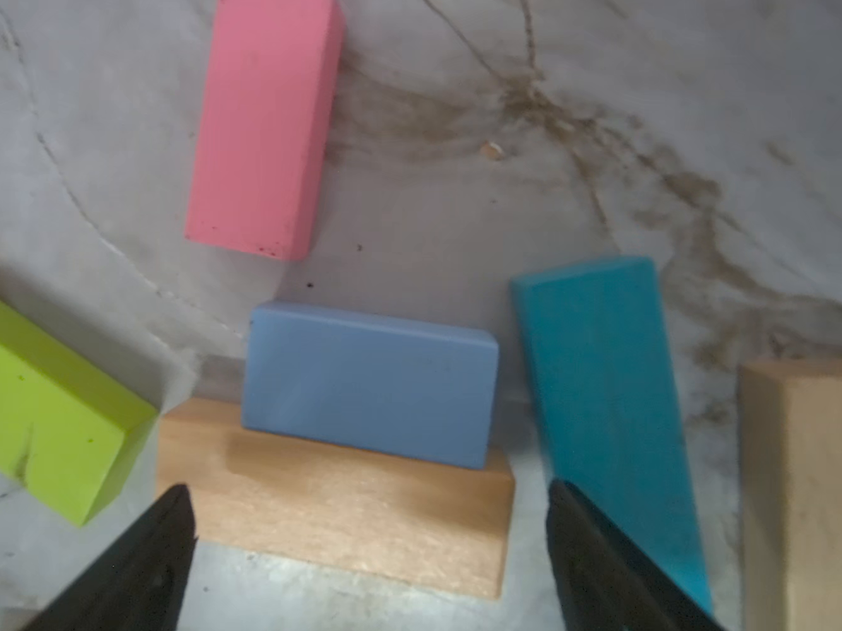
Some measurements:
**Question:** distance gripper fingertips→the plain wood block located at (332, 512)? Report lengths in m. Tell me briefly.
**Answer:** 0.015 metres from the fingertips.

**Question:** Euclidean distance, fingertips → the pink block located at (266, 117)? Report lengths in m. Tell me briefly.
**Answer:** Distance is 0.087 metres.

**Question:** Along the viewing direction, how far away is the light blue block located at (369, 383)? Report lengths in m. Tell me briefly.
**Answer:** The camera is 0.101 metres from the light blue block located at (369, 383).

**Question:** I need to point straight at the light blue block located at (369, 383). How much left/right, how much up/down? Report lengths in m. Tell me briefly.
**Answer:** Roughly 0.002 metres left and 0.019 metres up.

